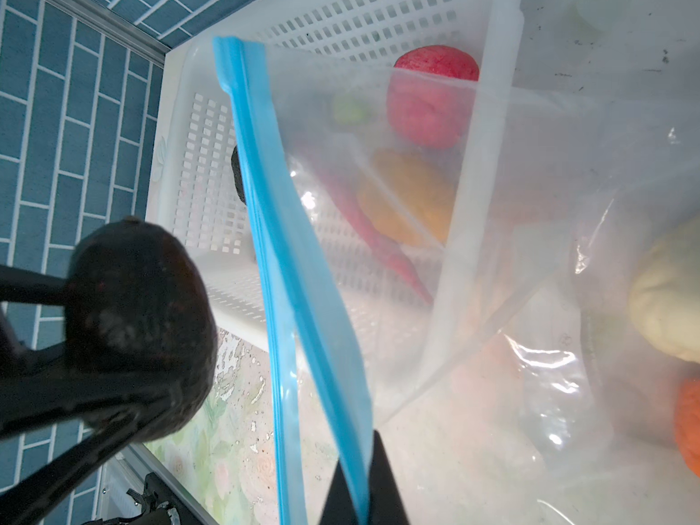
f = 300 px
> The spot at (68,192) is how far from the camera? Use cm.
57.9
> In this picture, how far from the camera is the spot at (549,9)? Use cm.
23.7
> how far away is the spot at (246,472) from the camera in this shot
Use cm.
39.3
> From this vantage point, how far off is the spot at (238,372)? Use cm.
42.0
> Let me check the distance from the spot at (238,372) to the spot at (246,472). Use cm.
11.8
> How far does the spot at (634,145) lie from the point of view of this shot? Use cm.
20.0
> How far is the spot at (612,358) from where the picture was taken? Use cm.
19.5
